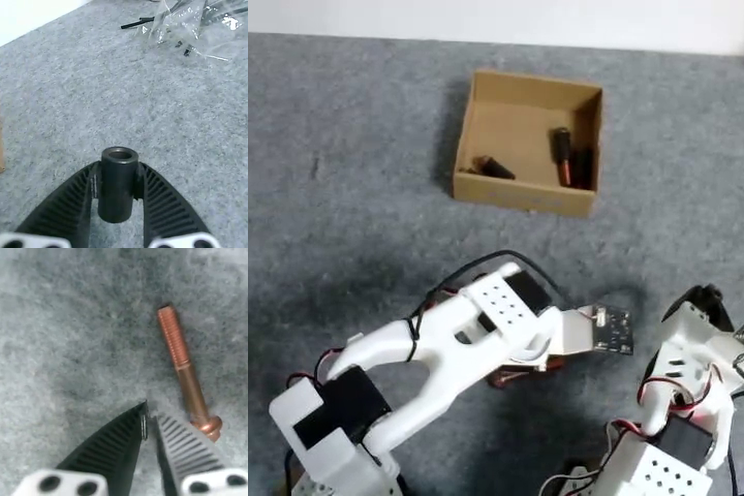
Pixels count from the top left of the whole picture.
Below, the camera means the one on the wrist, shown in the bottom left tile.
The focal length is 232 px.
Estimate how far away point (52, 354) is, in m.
0.140
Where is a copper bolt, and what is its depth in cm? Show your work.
Pixel: (185, 372)
Edges: (159, 309), (214, 440)
Size in pixels = sqrt((214 - 159)**2 + (440 - 309)**2) = 142 px
Physical size ~ 8.5 cm
Depth = focal length * physical size / size in pixels = 232 * 8.5 / 142 = 13.9 cm
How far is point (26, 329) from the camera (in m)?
0.134
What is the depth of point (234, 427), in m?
0.151
